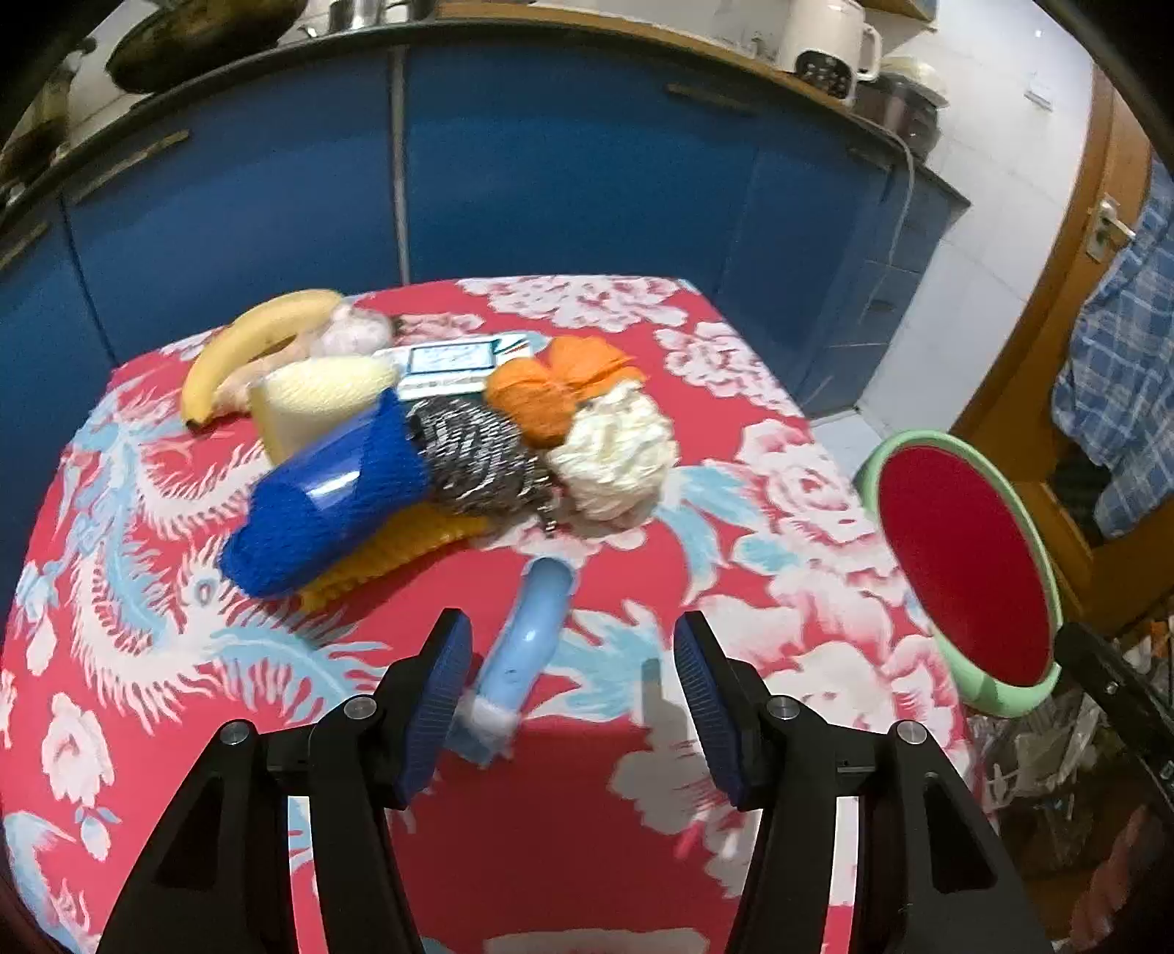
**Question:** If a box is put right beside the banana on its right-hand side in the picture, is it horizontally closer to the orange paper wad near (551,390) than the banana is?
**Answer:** Yes.

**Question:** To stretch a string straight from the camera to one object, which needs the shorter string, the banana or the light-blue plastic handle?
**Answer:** The light-blue plastic handle.

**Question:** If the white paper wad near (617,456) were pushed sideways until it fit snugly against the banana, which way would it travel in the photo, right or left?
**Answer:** Left.

